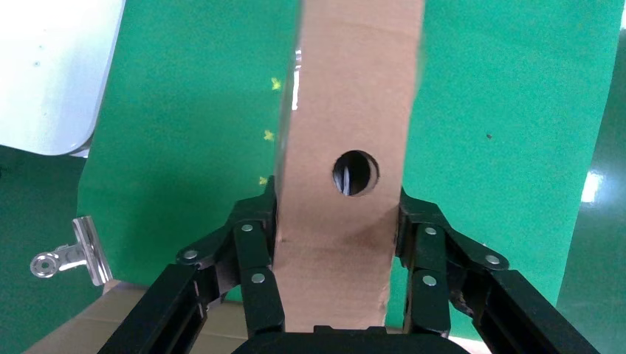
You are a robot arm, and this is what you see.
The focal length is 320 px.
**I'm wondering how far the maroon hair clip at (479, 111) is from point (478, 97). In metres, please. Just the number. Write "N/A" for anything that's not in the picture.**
N/A

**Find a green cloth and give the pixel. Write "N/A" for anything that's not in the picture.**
(184, 133)

